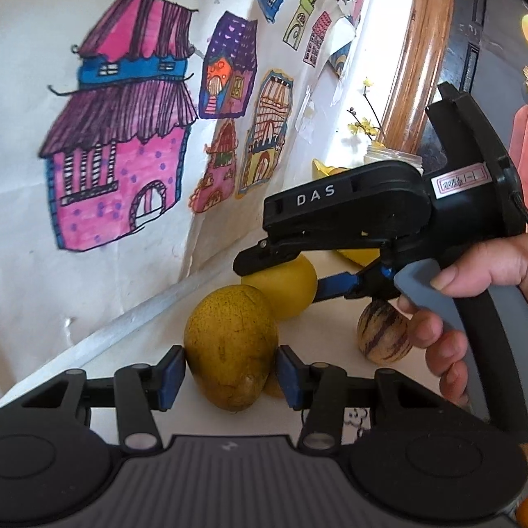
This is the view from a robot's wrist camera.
The true width of the brownish-yellow fruit at (230, 334) is 4.5 centimeters.
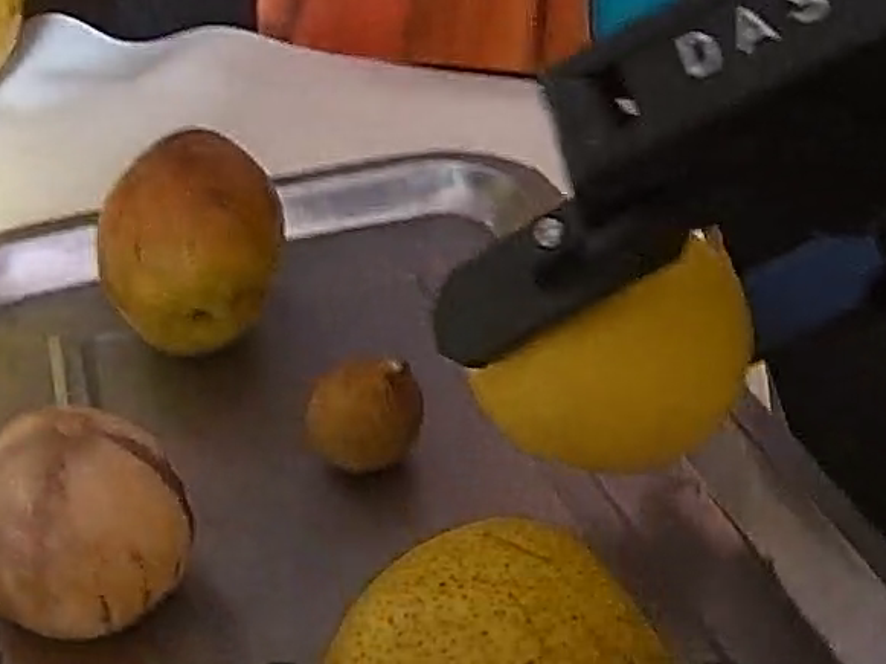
The true width of the small round brown fruit at (365, 406) is 2.7 centimeters.
